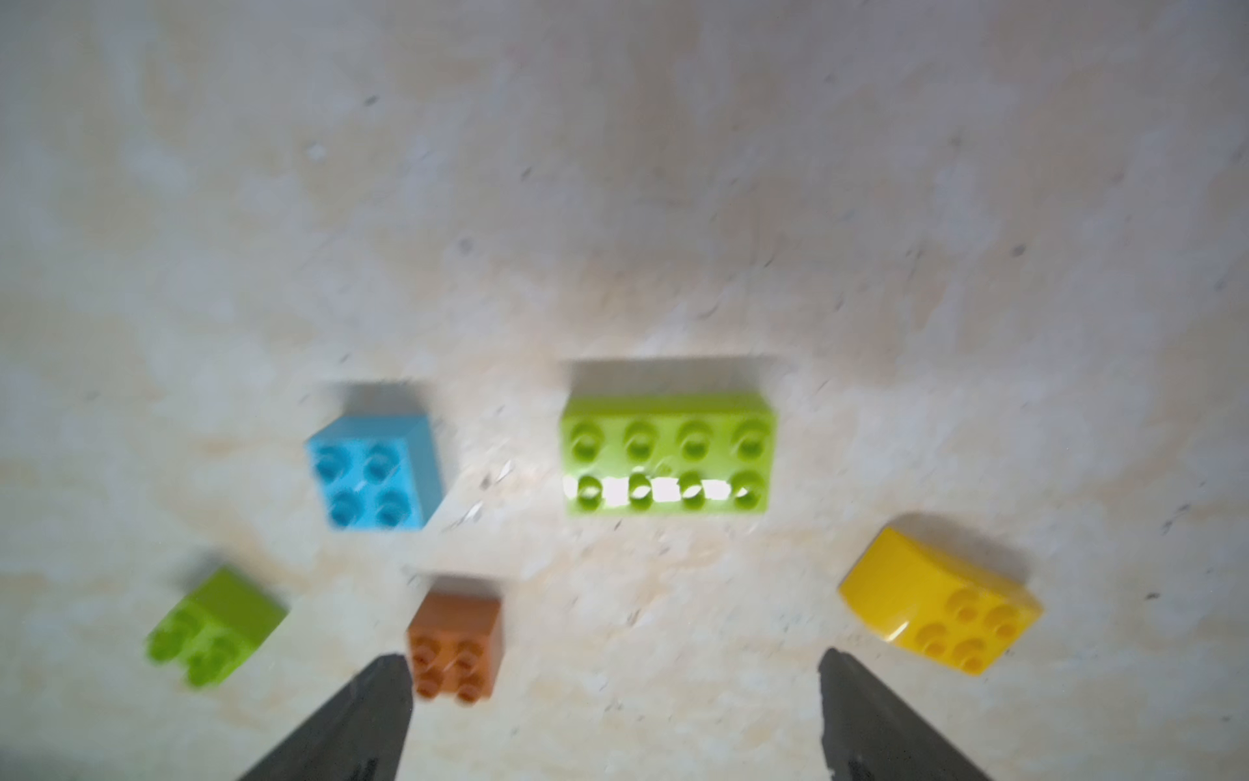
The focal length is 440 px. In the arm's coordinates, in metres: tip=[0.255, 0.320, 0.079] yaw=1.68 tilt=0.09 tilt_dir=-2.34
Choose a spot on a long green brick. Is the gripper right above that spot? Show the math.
Long green brick: at (656, 453)
Going straight down, the gripper lands at: (628, 518)
Gap right in the picture ≈ 0.008 m
Gap up in the picture ≈ 0.022 m
Picture right, in the arm's axes = (cos(yaw), sin(yaw)) = (cos(1.68), sin(1.68)) = (-0.109, 0.994)
Picture up, in the arm's axes = (-sin(yaw), cos(yaw)) = (-0.994, -0.109)
Move = gap right × picture right + gap up × picture up = 0.008 × (-0.109, 0.994) + 0.022 × (-0.994, -0.109) = (-0.023, 0.006) m
Goal = tip + move = (0.255, 0.320) + (-0.023, 0.006) = (0.232, 0.326) m
Length of the move = √((-0.023)² + 0.006²) = 0.024 m
Lined up (within 0.02 m)? 0.024 ≥ 0.02, so no
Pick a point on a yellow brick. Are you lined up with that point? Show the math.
Yellow brick: at (939, 606)
Going straight down, the gripper lands at: (628, 518)
Gap right in the picture ≈ 0.106 m
Gap up in the picture ≈ -0.032 m
Picture right, in the arm's axes = (cos(yaw), sin(yaw)) = (cos(1.68), sin(1.68)) = (-0.109, 0.994)
Picture up, in the arm's axes = (-sin(yaw), cos(yaw)) = (-0.994, -0.109)
Move = gap right × picture right + gap up × picture up = 0.106 × (-0.109, 0.994) + (-0.032) × (-0.994, -0.109) = (0.020, 0.109) m
Goal = tip + move = (0.255, 0.320) + (0.020, 0.109) = (0.275, 0.429) m
Length of the move = √(0.020² + 0.109²) = 0.111 m
Lined up (within 0.02 m)? 0.111 ≥ 0.02, so no
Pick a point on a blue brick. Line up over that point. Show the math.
Blue brick: at (375, 462)
Going straight down, the gripper lands at: (628, 518)
Gap right in the picture ≈ -0.080 m
Gap up in the picture ≈ 0.016 m
Picture right, in the arm's axes = (cos(yaw), sin(yaw)) = (cos(1.68), sin(1.68)) = (-0.109, 0.994)
Picture up, in the arm's axes = (-sin(yaw), cos(yaw)) = (-0.994, -0.109)
Move = gap right × picture right + gap up × picture up = -0.080 × (-0.109, 0.994) + 0.016 × (-0.994, -0.109) = (-0.007, -0.081) m
Goal = tip + move = (0.255, 0.320) + (-0.007, -0.081) = (0.248, 0.239) m
Length of the move = √((-0.007)² + (-0.081)²) = 0.081 m
Lined up before moving (within 0.02 m)? 0.081 ≥ 0.02, so no
